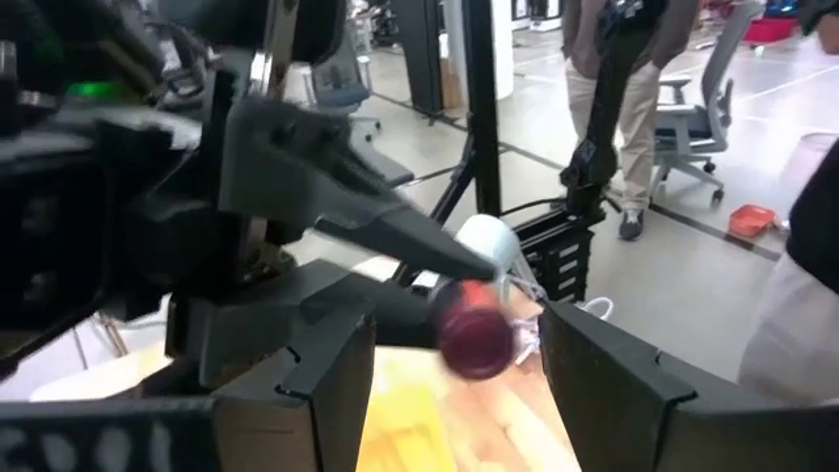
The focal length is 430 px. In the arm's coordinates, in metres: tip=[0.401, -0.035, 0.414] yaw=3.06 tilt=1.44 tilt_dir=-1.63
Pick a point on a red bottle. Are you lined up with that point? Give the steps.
Red bottle: at (473, 332)
Going straight down, the gripper lands at: (462, 314)
Gap right in the image: about 0.003 m
Gap up in the image: about -0.012 m
Image right, in the arm's axes = (cos(yaw), sin(yaw)) = (cos(3.06), sin(3.06)) = (-0.997, 0.082)
Image up, in the arm's axes = (-sin(yaw), cos(yaw)) = (-0.082, -0.997)
Move = gap right * image right + gap up * image up = 0.003 * (-0.997, 0.082) + (-0.012) * (-0.082, -0.997) = (-0.002, 0.012) m
Target = tip + move = (0.401, -0.035) + (-0.002, 0.012) = (0.399, -0.023) m
Distance to move = sqrt((-0.002)^2 + 0.012^2) = 0.012 m
Lined up (within 0.02 m)? 0.012 < 0.02, so yes
